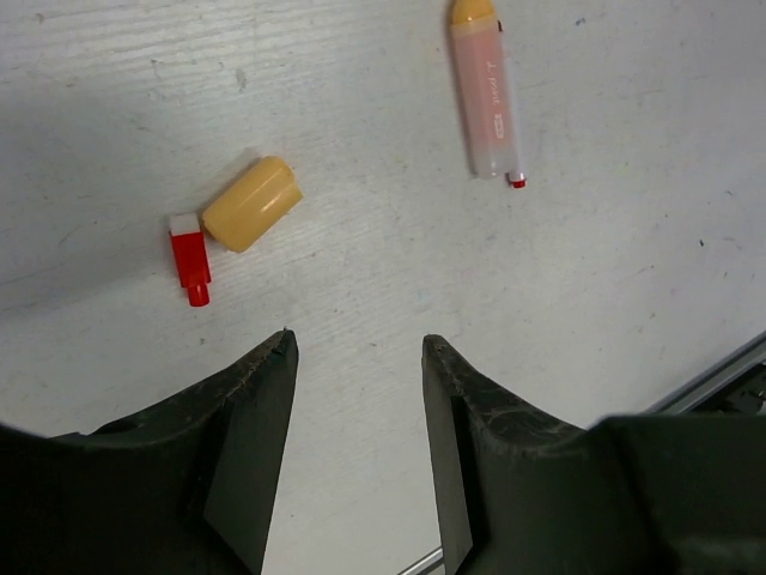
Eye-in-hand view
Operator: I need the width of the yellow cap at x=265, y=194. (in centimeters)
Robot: I'd estimate 2.3 cm.
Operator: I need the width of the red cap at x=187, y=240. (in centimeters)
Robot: I'd estimate 1.3 cm.
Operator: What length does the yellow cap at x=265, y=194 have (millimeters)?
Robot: Roughly 43 mm at its longest.
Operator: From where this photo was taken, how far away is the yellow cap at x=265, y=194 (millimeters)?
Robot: That's 197 mm.
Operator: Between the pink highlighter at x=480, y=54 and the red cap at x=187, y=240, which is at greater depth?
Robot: The pink highlighter is the farther one.
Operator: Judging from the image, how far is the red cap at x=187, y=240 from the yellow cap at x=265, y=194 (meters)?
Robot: 0.037 m
